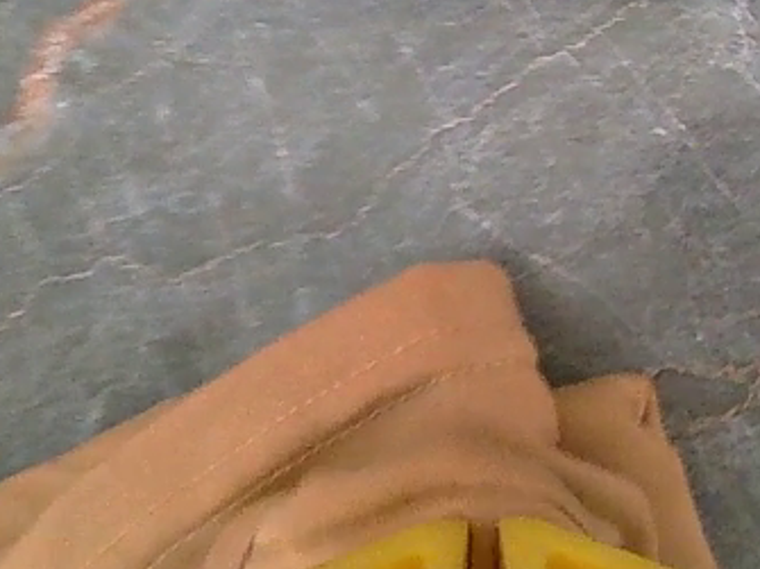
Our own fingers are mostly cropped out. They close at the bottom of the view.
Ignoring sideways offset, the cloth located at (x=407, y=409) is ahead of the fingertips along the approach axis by 0.029 metres.
